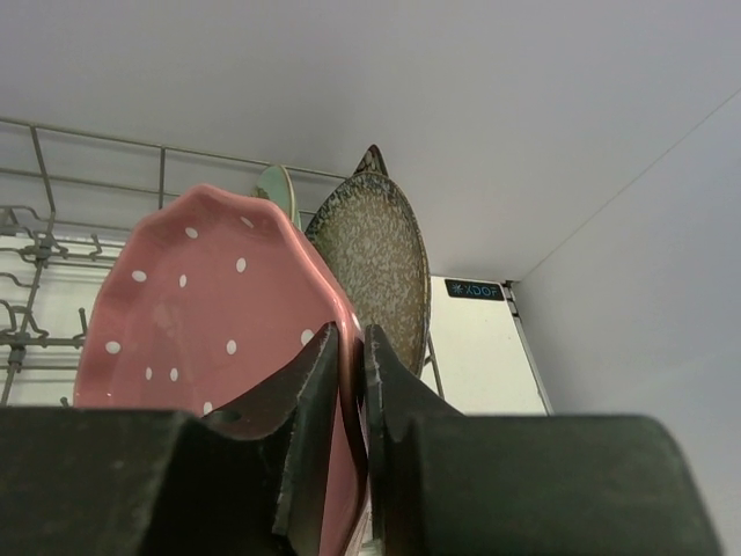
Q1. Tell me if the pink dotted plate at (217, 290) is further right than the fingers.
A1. no

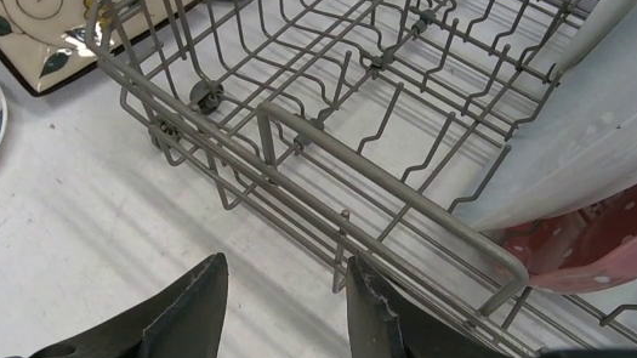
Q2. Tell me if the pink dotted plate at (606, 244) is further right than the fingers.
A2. yes

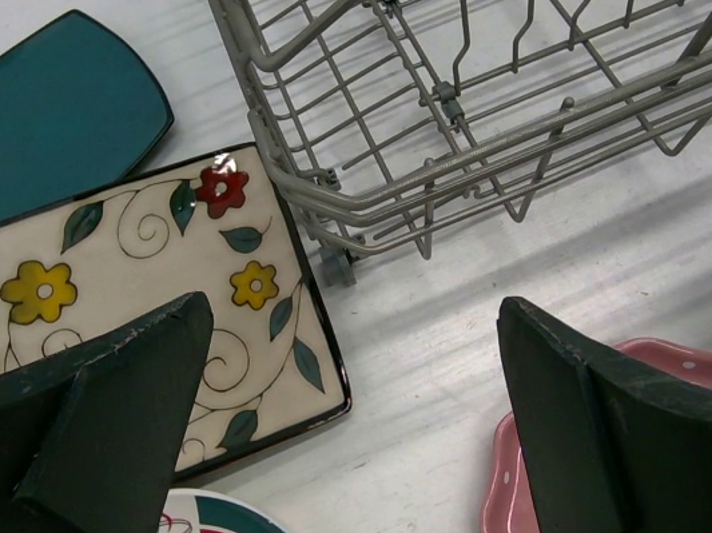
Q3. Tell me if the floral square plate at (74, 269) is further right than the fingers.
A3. no

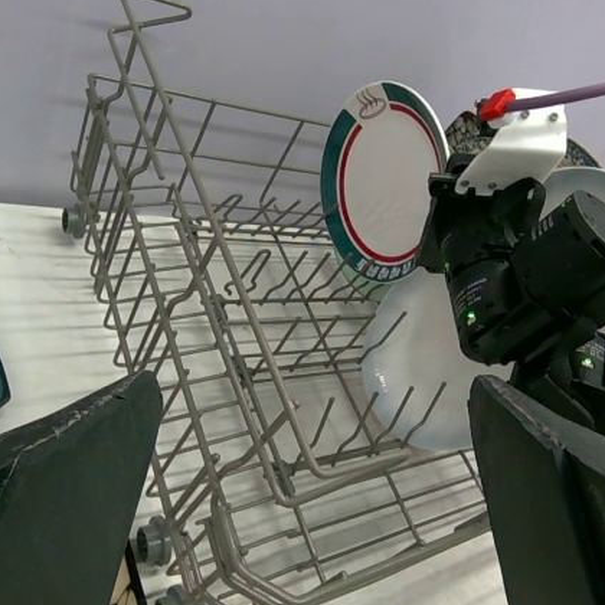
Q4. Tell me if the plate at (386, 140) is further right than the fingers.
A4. yes

